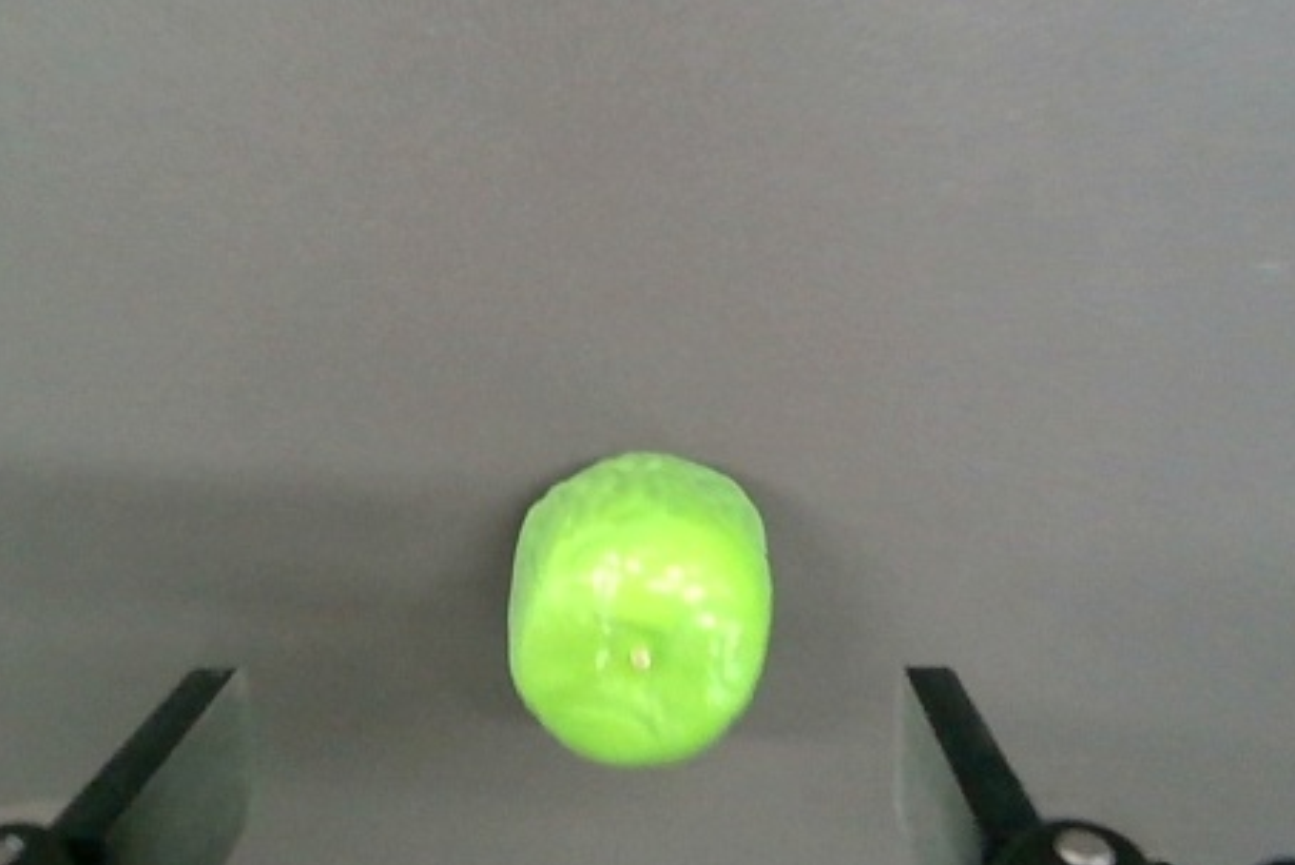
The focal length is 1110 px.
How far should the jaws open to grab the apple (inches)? Something like 2.6 inches.
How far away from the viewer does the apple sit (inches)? I'd estimate 10.3 inches.
